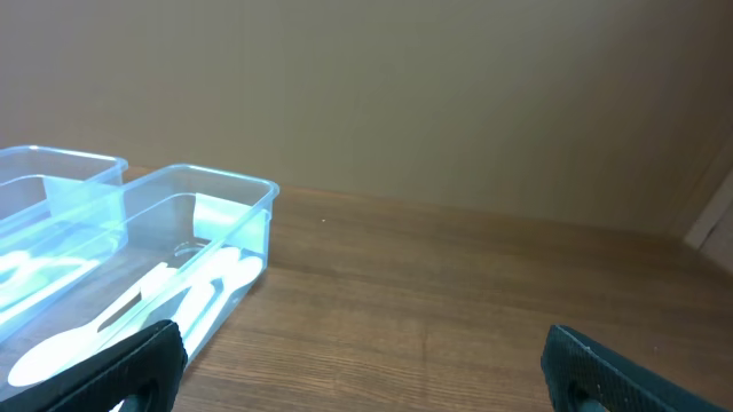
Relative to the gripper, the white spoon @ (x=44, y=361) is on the left.
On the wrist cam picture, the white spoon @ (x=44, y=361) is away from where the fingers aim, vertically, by 15 cm down.
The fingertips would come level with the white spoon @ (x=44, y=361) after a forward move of 13 cm.
